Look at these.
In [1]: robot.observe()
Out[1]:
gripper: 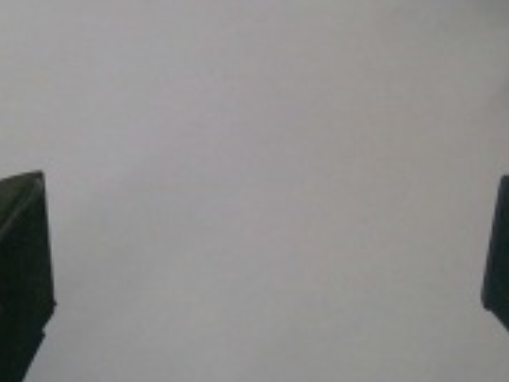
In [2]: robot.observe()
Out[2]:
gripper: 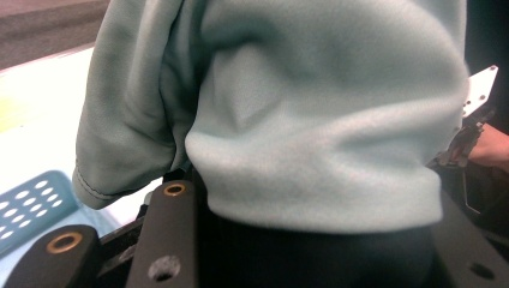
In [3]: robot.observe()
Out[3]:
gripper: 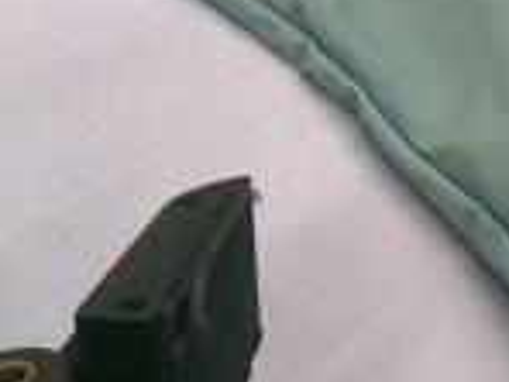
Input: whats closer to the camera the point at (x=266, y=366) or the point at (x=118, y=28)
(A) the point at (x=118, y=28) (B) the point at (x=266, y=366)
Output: B
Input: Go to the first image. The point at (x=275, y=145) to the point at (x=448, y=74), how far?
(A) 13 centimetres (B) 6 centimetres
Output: A
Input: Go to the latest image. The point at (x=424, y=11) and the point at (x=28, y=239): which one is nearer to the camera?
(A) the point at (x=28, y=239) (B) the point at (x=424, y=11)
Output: A
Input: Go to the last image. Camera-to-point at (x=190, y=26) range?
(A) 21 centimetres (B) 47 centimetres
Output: A
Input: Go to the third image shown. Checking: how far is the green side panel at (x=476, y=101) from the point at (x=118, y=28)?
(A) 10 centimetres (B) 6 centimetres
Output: A
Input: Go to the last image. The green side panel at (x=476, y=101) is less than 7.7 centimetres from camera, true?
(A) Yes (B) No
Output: B
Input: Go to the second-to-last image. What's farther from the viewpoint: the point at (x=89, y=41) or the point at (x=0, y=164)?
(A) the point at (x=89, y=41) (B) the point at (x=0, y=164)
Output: A
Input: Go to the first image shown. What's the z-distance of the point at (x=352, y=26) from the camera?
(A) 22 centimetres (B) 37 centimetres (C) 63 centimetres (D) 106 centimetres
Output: B
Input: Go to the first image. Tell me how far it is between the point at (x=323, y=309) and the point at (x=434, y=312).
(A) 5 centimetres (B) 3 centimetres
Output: A
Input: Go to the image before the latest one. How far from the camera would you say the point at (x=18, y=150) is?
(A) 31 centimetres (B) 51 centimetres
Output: A
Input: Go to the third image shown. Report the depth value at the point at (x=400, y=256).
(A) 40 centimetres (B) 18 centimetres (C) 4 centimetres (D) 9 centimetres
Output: B
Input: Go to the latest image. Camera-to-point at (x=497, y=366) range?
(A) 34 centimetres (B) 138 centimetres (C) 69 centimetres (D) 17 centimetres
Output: D
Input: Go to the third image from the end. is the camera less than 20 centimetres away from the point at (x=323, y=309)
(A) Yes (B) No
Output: B
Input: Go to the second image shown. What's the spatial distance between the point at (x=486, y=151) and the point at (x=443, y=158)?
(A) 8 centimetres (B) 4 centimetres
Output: A
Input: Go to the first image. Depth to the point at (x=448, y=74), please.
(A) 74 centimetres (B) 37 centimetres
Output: B
